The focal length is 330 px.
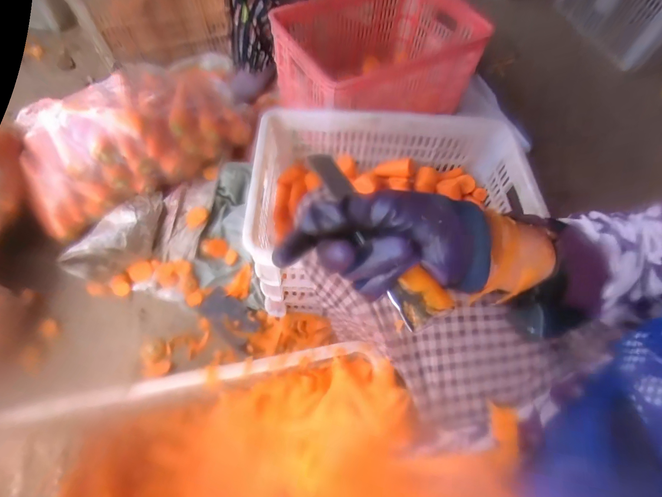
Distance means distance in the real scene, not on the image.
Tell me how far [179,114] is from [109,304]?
512mm

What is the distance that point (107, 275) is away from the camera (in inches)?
29.22

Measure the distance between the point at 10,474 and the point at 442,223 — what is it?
62.6 cm

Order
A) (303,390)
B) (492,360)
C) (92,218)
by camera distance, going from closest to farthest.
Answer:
(492,360) → (303,390) → (92,218)

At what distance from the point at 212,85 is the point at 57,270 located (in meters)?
0.787

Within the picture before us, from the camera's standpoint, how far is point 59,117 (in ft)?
2.534

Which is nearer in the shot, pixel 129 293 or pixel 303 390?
pixel 303 390

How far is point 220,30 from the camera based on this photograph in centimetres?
128.2

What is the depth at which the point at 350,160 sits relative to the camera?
0.812 metres

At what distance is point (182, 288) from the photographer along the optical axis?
0.769 meters

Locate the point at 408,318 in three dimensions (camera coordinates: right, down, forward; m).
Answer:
(0.055, 0.050, 0.234)

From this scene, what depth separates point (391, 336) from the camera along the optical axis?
1.079 feet

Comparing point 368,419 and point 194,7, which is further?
point 194,7

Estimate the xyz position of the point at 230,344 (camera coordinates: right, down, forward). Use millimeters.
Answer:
(-220, 209, 710)

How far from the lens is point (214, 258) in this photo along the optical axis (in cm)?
82.1

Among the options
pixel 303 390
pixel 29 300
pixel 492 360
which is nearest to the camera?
pixel 492 360

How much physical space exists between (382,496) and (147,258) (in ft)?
2.171

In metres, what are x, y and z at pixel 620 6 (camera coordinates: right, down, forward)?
(0.995, -0.830, 1.137)

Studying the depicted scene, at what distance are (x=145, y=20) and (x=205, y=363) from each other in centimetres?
130.8

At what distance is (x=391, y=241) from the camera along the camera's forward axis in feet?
0.709

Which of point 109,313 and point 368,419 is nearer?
point 368,419

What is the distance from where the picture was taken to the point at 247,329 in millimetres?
731

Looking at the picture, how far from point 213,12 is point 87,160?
84.6cm
